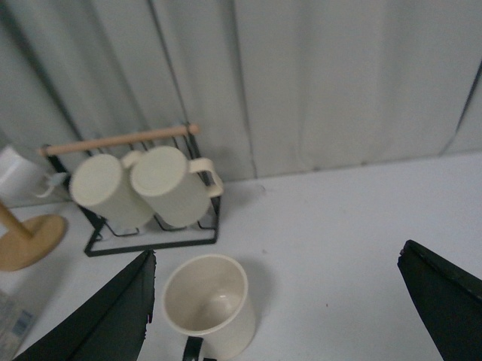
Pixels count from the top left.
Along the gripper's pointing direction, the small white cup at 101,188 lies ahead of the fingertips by 24.8 cm.
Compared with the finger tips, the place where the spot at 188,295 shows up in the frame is lower.
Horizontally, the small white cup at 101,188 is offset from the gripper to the left.
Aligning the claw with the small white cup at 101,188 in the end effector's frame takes 18.6 cm left and 12.4 cm down.
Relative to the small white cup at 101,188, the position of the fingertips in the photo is lower.
